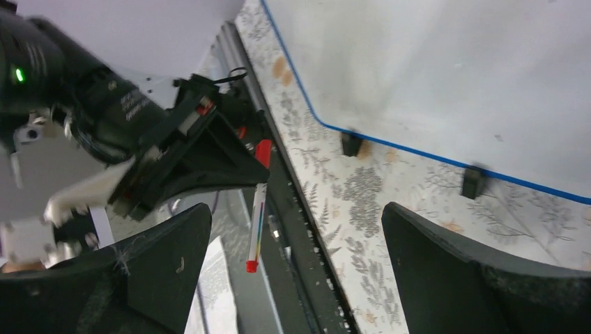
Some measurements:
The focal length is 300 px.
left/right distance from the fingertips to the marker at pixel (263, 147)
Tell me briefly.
From here, 36 mm left.

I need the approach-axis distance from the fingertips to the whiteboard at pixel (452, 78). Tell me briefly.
About 105 mm.

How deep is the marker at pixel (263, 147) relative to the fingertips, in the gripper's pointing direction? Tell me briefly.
Around 143 mm forward.

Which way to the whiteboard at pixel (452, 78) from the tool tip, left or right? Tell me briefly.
right

